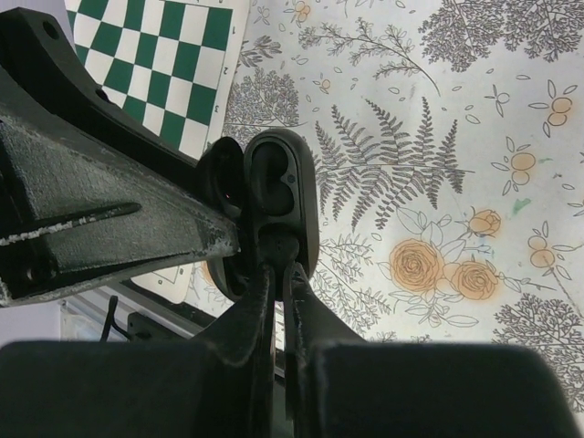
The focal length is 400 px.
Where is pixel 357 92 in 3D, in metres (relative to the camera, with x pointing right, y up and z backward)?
(0.050, 0.098, -0.307)

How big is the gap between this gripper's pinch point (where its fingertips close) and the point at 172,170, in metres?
0.056

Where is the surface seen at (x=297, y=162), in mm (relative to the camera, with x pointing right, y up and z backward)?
(2, 20, -142)

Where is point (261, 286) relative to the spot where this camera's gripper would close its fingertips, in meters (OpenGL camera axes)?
(-0.005, 0.000, 0.034)

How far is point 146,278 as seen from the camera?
0.469 m

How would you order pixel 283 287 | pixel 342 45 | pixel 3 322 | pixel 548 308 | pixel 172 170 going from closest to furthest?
pixel 283 287 < pixel 172 170 < pixel 548 308 < pixel 342 45 < pixel 3 322

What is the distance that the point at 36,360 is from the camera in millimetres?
32

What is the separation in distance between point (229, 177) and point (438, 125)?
0.186m

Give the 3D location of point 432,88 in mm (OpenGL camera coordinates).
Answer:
(97, 90, -274)

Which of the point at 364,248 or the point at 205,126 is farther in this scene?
the point at 205,126

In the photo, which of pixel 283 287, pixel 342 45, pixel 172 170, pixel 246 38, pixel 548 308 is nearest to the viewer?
pixel 283 287

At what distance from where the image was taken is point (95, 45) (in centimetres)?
48.6

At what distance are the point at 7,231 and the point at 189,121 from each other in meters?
0.308

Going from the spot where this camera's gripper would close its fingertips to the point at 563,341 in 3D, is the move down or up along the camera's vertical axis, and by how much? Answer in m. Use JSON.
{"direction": "down", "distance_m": 0.055}

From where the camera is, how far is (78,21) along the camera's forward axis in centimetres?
49.3

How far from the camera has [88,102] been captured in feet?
0.505

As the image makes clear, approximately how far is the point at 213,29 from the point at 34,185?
1.019 feet

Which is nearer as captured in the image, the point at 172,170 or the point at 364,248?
the point at 172,170

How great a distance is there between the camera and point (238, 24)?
368 millimetres

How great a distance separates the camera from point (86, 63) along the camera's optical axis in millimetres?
489

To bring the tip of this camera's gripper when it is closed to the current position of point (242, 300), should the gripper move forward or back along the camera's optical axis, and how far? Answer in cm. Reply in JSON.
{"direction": "back", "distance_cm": 4.5}

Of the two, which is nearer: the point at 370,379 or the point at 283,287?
the point at 370,379

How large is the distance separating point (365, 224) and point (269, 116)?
13.3 cm

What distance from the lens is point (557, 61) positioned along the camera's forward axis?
0.232 metres

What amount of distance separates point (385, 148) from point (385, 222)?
5.6cm

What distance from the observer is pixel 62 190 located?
13.1cm

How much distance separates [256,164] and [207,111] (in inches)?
11.11
